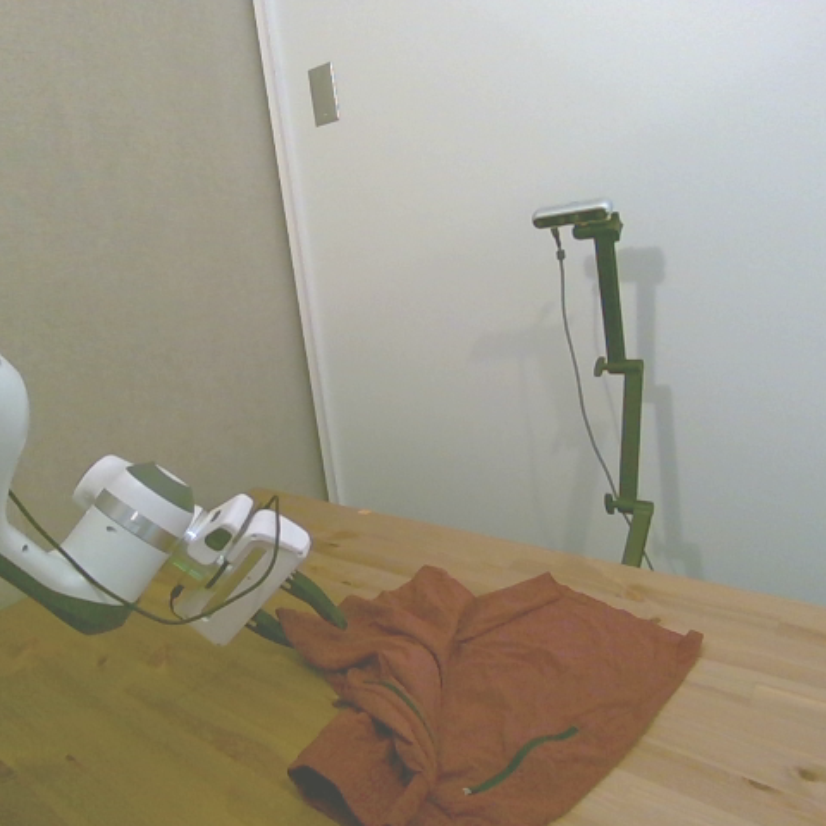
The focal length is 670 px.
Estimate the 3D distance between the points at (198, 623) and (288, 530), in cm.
18.3
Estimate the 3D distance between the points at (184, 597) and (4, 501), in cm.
31.6
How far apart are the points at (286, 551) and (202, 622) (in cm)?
16.4
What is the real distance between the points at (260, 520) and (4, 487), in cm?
28.9
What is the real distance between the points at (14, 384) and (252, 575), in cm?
36.7
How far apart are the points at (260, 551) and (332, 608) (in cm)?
12.1
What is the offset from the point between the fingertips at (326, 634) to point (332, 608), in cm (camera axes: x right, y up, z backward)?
0.9, 3.8, 1.9
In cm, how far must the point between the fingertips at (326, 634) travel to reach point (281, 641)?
5.7
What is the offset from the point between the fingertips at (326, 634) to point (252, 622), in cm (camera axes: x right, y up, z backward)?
-9.2, 1.7, 0.6
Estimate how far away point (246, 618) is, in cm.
83.5
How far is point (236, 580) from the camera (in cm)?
80.3
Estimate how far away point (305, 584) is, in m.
0.81
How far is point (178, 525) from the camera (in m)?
0.70
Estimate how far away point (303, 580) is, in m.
0.81
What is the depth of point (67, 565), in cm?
65.6
